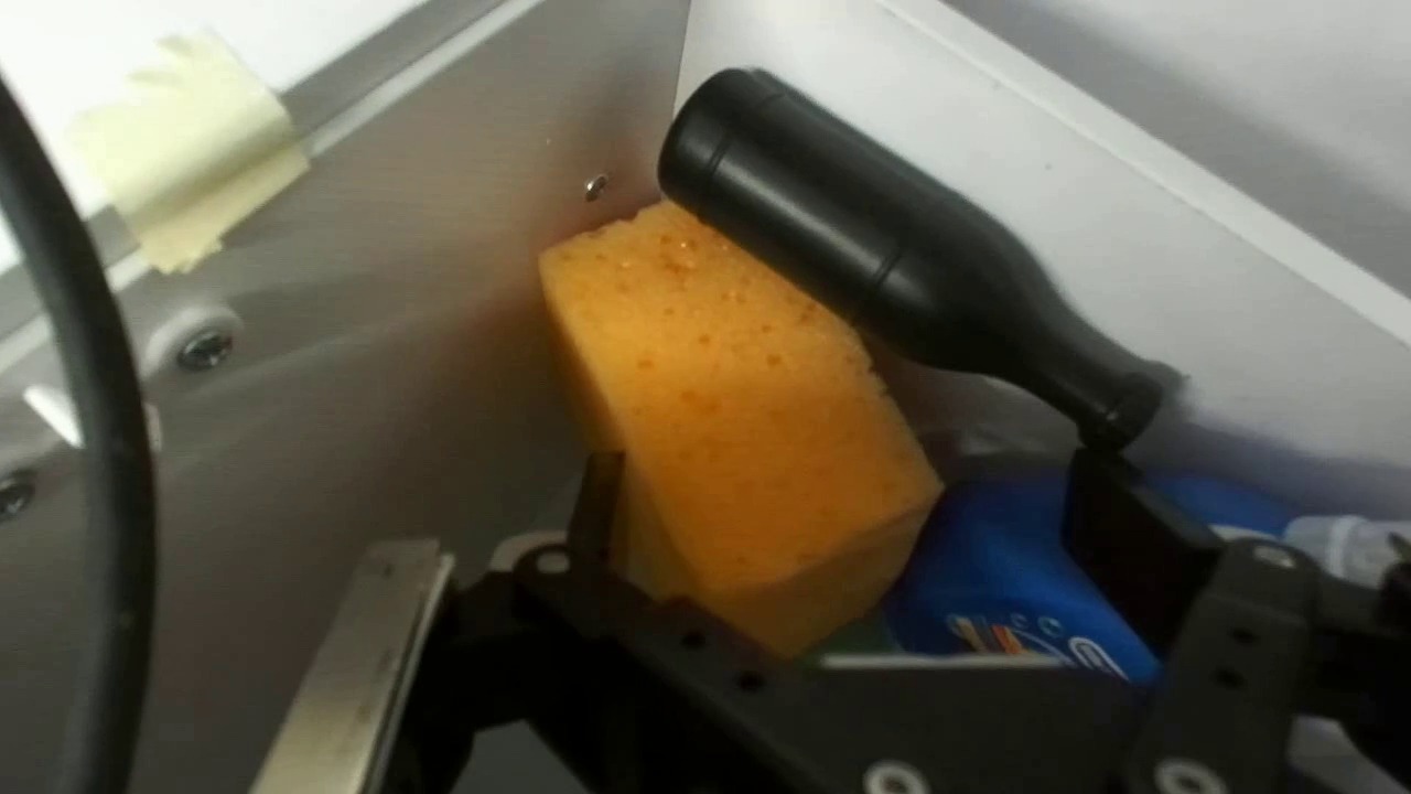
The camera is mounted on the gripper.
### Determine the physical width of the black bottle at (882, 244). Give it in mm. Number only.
33

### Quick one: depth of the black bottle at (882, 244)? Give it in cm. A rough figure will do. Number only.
16

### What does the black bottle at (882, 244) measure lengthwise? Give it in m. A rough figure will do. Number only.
0.11

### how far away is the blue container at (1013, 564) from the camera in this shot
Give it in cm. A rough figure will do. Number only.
16

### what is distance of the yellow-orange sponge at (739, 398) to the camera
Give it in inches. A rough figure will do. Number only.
7

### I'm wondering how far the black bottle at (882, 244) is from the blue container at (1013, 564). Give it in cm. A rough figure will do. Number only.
7

